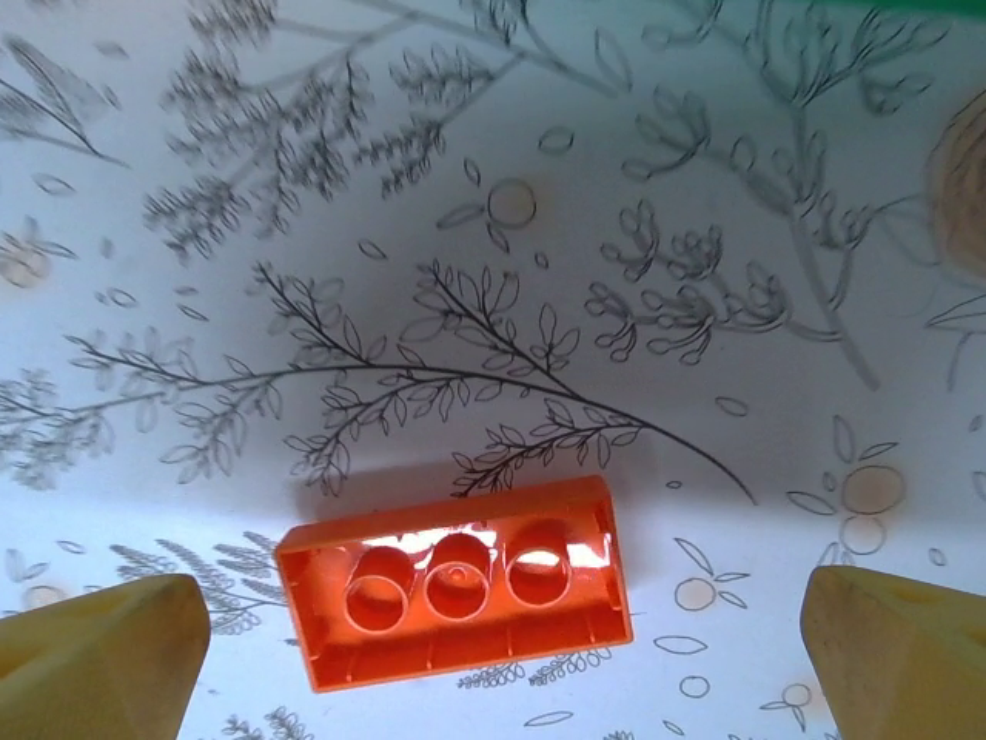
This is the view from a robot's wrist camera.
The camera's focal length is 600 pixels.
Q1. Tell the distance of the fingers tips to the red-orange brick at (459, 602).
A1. The fingertips are 3 centimetres from the red-orange brick at (459, 602).

